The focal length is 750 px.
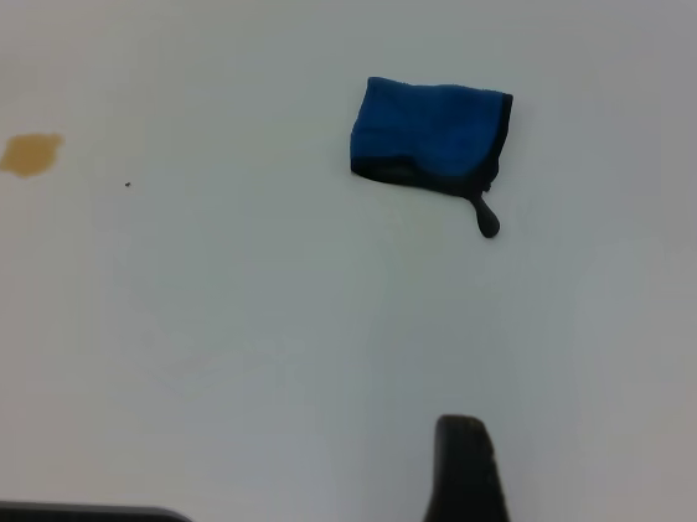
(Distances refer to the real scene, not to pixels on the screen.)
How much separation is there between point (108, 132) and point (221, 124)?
0.299ft

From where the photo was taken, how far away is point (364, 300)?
537mm

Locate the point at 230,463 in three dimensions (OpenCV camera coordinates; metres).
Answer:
(-0.074, 0.127, 0.475)

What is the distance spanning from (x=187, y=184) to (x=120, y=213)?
5.6 centimetres

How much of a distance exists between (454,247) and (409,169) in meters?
0.073

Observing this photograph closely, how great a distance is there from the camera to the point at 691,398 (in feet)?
1.649

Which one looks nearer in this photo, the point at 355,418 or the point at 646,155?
the point at 355,418

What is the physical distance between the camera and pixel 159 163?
0.599 m

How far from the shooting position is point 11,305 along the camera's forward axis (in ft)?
1.738

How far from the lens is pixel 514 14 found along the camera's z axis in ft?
2.288

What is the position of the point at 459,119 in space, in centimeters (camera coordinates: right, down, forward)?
(8.8, -11.2, 60.1)

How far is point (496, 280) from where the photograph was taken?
54.8cm

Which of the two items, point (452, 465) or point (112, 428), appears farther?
point (112, 428)

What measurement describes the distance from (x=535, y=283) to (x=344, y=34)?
0.292 metres

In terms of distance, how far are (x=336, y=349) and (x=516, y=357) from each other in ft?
0.401

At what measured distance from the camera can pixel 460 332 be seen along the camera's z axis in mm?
525

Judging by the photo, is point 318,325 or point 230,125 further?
point 230,125

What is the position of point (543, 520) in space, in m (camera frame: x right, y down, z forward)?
(0.118, 0.156, 0.460)

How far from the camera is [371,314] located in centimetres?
53.2

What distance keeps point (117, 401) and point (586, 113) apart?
17.04 inches

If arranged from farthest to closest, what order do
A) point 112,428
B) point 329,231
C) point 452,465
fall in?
point 329,231 > point 112,428 > point 452,465

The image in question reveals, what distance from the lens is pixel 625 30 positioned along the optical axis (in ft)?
2.260

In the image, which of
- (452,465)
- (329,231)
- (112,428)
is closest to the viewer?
(452,465)
